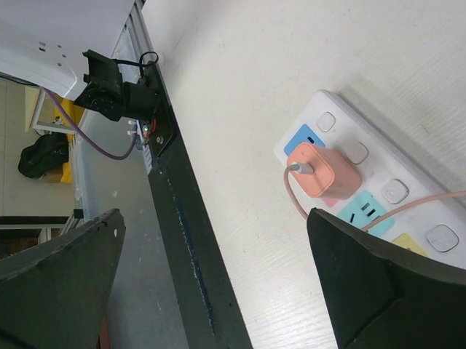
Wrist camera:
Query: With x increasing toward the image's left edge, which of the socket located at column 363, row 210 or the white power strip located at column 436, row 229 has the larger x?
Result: the socket
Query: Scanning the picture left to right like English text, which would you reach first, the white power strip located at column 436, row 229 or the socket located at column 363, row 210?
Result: the socket
